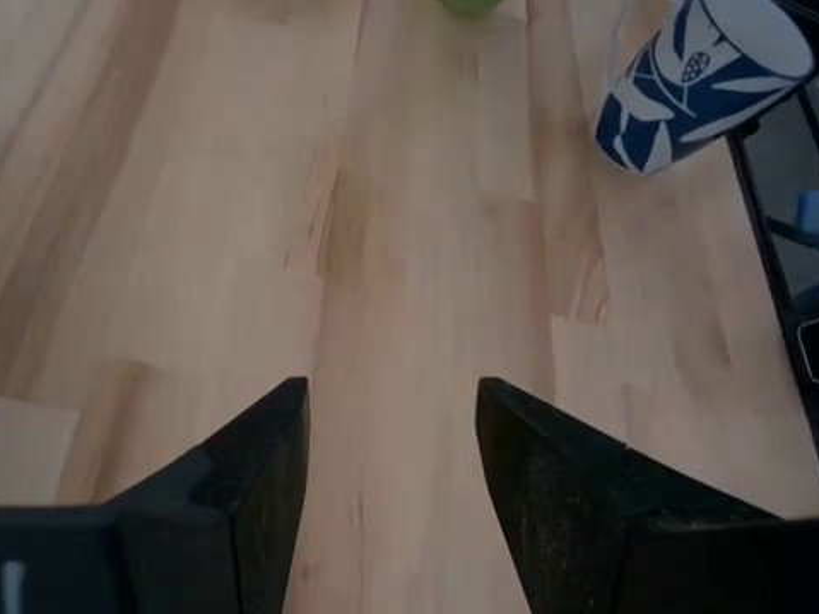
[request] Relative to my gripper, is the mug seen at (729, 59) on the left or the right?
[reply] I'm going with right.
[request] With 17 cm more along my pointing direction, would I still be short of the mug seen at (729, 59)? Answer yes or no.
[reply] Yes
